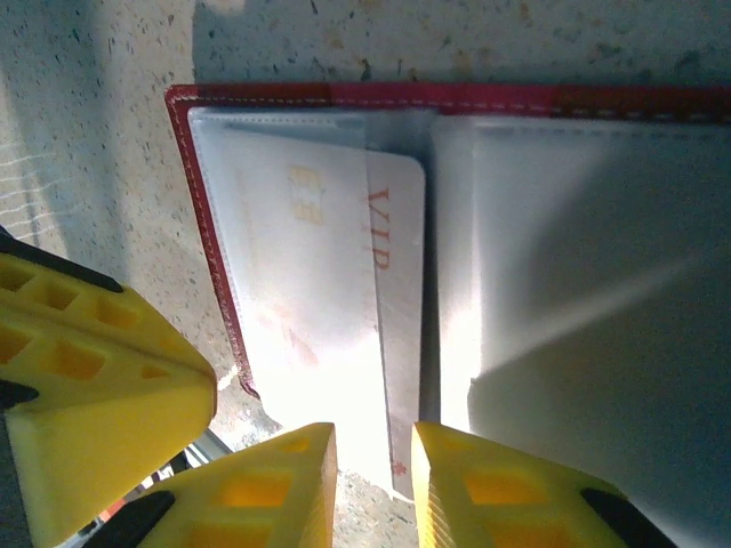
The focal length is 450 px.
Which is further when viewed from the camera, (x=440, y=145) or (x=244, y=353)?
(x=244, y=353)

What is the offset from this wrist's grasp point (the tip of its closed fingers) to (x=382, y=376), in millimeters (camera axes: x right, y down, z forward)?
(2, -13, 7)

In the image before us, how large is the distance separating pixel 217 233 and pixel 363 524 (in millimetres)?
118

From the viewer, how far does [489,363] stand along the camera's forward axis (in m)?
0.082

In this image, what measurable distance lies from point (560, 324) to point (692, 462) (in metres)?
0.028

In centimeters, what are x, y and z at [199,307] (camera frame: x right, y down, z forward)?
(-6.8, 1.2, 18.1)

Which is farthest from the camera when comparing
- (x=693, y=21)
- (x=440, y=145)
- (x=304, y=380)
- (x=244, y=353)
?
(x=244, y=353)

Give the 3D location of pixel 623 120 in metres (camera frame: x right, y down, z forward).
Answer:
(0.032, -0.020, 0.055)

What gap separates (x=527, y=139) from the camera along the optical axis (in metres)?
0.061

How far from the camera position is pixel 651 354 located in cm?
6.3

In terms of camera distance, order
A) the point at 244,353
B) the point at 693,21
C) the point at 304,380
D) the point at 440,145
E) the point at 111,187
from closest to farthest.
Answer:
the point at 693,21, the point at 440,145, the point at 304,380, the point at 244,353, the point at 111,187

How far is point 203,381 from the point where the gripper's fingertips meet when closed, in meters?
0.041

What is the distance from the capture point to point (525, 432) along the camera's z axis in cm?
8.3

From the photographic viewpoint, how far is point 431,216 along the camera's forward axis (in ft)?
0.246

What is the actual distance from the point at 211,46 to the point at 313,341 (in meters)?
0.075

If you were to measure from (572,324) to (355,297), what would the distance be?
0.140 feet

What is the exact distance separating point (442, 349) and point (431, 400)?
0.015 metres

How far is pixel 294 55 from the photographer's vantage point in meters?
0.089

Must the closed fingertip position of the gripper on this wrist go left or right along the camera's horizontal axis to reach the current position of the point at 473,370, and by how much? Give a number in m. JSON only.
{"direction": "right", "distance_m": 0.019}

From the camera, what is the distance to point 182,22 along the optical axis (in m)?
0.109

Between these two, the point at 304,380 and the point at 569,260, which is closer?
the point at 569,260

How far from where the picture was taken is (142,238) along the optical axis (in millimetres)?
192

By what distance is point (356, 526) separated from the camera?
0.168 metres

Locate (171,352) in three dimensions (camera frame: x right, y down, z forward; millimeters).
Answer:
(-45, 17, 103)

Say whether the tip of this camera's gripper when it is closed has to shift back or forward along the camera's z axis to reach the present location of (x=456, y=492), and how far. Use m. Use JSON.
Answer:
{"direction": "back", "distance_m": 0.030}

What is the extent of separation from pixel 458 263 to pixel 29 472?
82 millimetres
